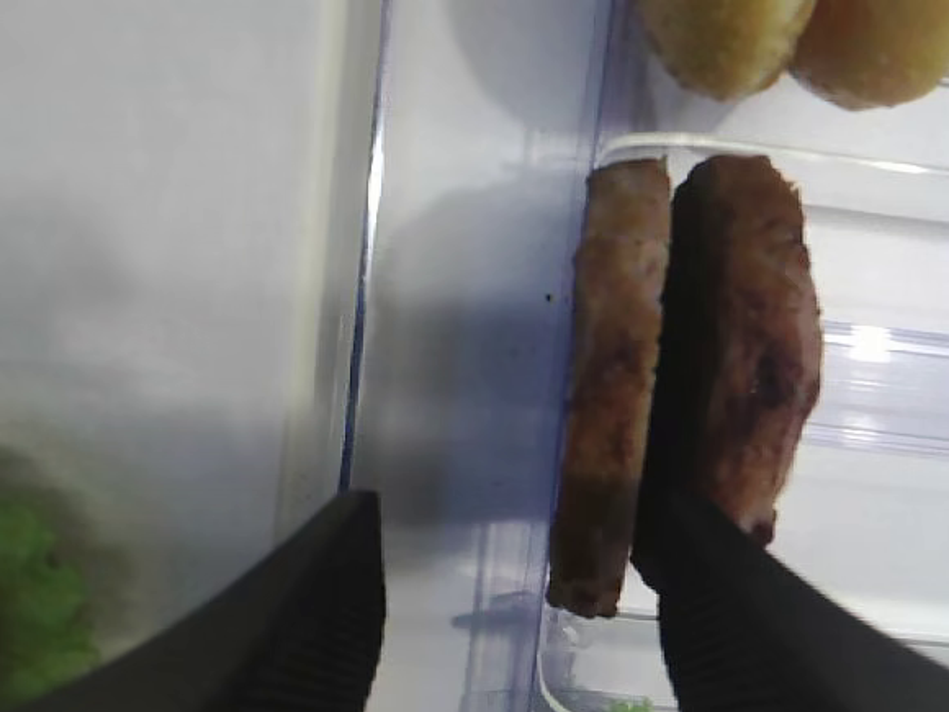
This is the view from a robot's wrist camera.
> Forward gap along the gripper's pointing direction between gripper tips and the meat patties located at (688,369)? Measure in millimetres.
24
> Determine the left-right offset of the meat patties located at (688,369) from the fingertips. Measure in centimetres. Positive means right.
+2.8
